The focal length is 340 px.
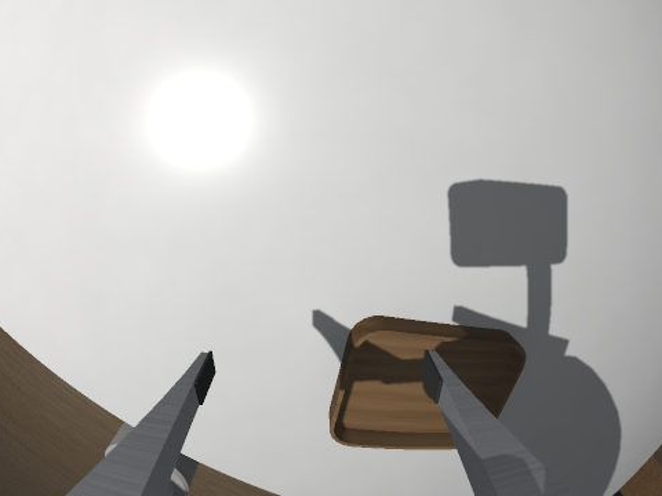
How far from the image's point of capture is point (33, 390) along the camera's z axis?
1.16 metres

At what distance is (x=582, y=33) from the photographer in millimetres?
170

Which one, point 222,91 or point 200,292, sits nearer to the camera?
point 222,91

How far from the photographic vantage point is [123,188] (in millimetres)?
192

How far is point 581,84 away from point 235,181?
0.818 ft

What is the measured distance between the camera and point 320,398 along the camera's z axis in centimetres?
23.7

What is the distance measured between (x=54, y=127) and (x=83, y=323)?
15.2 centimetres

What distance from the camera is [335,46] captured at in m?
0.17

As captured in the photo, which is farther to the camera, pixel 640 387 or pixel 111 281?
pixel 640 387

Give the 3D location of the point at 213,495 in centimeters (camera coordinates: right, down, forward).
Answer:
(-57.1, 123.4, 132.5)

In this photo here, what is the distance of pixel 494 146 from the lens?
7.59 inches

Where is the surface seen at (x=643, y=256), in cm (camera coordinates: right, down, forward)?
(28.0, 0.8, 21.8)

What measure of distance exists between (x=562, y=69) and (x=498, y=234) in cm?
12.9

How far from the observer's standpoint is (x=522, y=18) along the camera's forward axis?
16.9cm

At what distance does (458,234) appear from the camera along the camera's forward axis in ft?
0.68

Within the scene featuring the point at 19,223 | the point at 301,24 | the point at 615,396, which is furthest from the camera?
the point at 615,396

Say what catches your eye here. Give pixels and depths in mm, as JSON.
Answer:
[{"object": "tray", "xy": [399, 387], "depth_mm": 233}]

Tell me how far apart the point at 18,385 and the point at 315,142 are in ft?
6.67
